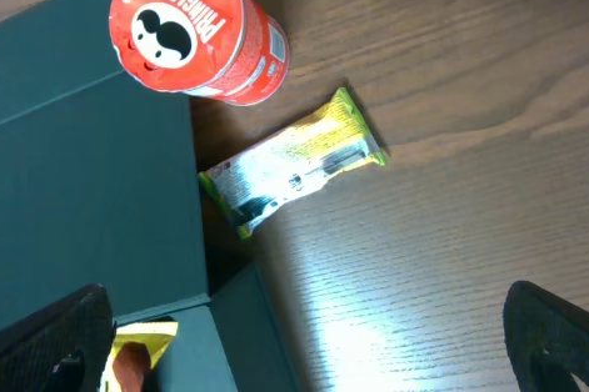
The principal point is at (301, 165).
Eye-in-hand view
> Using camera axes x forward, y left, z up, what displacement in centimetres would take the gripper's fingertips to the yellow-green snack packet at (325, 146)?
[16.4, -1.6, 4.7]
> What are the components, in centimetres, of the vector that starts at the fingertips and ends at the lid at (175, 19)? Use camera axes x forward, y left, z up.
[10.3, 6.1, 10.6]
